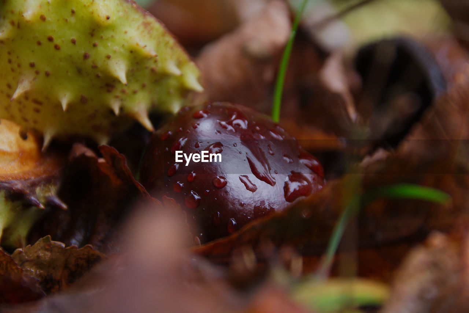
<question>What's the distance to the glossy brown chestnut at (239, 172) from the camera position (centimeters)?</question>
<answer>9.2 cm</answer>
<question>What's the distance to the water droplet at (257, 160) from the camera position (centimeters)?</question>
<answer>9.4 cm</answer>
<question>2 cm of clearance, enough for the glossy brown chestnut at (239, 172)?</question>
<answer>no</answer>
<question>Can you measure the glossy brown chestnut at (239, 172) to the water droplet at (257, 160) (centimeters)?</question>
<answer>0.4 cm</answer>
